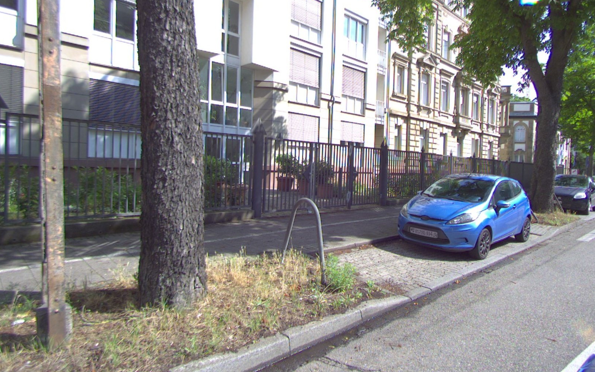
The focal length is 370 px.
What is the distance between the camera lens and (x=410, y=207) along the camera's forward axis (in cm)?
709

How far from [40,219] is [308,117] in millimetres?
13309

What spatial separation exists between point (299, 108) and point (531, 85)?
9746 mm

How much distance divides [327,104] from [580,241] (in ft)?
42.5

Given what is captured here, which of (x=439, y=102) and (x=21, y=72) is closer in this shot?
(x=21, y=72)

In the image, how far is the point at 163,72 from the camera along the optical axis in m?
3.22

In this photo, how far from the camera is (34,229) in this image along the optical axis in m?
6.10

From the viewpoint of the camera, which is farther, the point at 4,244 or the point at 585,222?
the point at 585,222

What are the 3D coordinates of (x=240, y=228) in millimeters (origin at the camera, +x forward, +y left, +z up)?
(7712, 1188, -844)

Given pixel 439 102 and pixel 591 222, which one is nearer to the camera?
pixel 591 222

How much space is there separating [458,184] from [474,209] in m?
2.38

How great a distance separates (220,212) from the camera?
835 cm

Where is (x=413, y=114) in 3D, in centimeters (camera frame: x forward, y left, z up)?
(2402, -777, 457)

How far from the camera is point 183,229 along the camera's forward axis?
7.41 meters

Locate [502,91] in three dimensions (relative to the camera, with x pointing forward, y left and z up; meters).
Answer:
(34.74, -20.06, 8.83)

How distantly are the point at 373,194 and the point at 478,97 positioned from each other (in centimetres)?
2496

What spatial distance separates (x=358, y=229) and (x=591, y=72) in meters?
19.8

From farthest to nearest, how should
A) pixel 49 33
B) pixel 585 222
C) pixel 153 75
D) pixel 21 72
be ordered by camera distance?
pixel 585 222
pixel 21 72
pixel 153 75
pixel 49 33

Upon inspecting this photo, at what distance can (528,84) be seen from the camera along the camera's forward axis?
1113cm

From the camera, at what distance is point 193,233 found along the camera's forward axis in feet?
23.1

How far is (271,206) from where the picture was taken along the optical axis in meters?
11.0

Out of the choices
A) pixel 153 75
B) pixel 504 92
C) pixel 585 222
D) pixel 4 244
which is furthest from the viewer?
pixel 504 92

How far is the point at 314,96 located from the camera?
18.5m
